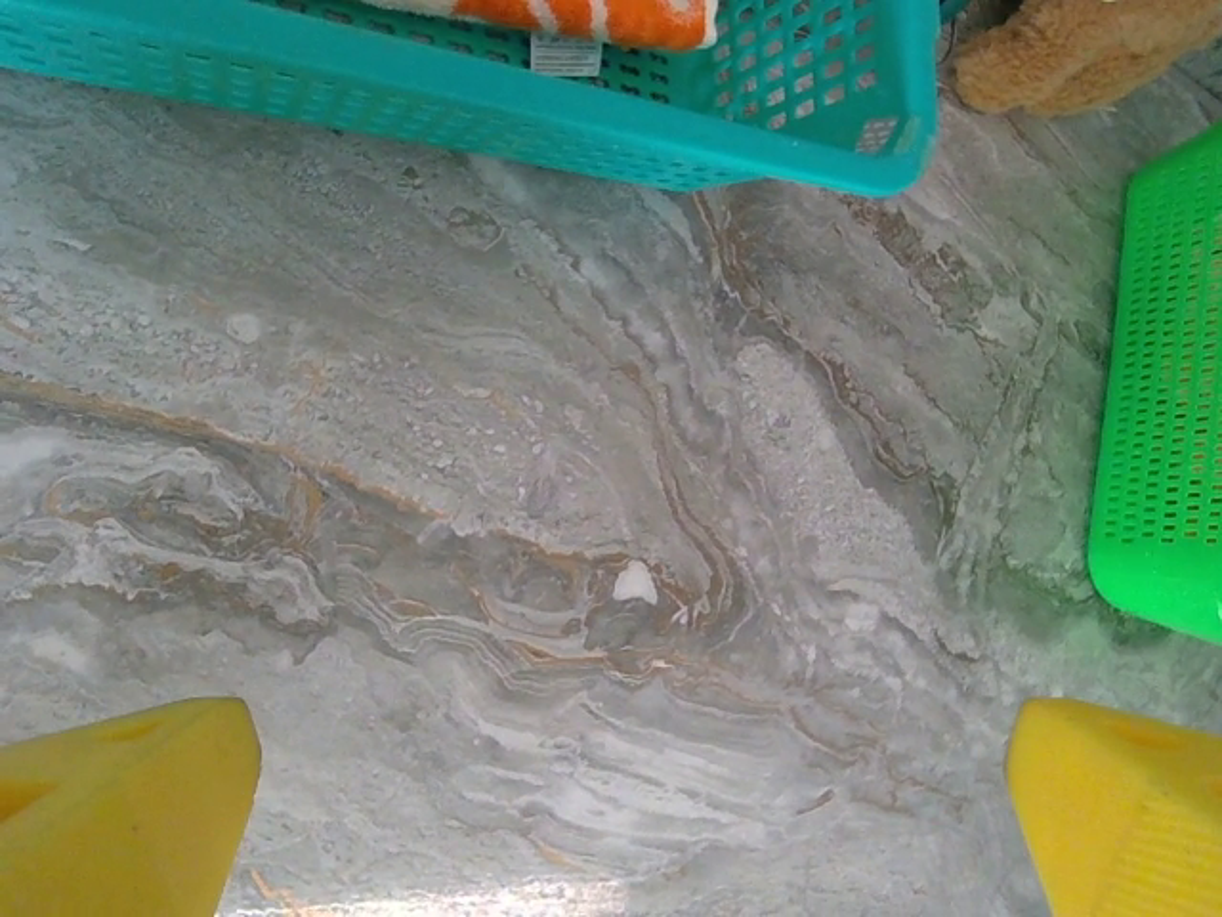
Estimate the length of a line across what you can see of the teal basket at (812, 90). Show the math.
Real size ~ 26.3 cm
Edges: (159, 97), (934, 97)
Size in pixels = 934 - 159 = 775 px
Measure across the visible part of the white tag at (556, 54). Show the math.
Real size ~ 2.9 cm
Edges: (531, 54), (600, 54)
Size in pixels = 600 - 531 = 69 px
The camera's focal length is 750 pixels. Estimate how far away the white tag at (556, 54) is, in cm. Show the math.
Distance = focal length * real size / size in pixels = 750 * 2.9 / 69 = 31.5 cm
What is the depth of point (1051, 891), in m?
0.09
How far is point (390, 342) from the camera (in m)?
0.28
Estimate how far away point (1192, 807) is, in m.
0.07
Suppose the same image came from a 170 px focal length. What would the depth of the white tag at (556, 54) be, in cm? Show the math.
Distance = focal length * real size / size in pixels = 170 * 2.9 / 69 = 7.1 cm
